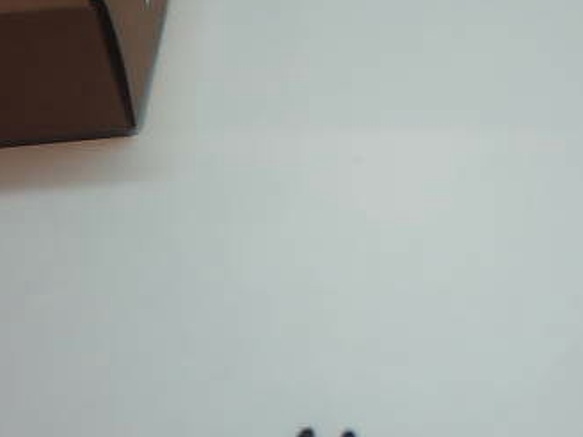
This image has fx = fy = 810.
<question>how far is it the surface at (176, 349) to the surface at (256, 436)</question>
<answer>4.2 cm</answer>
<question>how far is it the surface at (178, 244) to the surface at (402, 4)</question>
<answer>19.1 cm</answer>
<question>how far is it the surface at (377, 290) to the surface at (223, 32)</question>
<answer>19.2 cm</answer>
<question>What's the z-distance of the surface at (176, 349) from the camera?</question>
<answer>26.3 cm</answer>
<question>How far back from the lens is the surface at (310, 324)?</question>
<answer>26.3 cm</answer>
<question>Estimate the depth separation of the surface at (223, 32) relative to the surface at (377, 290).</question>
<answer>13.8 cm</answer>
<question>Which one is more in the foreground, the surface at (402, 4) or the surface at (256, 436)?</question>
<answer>the surface at (256, 436)</answer>
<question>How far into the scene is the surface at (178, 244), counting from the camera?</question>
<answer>29.7 cm</answer>
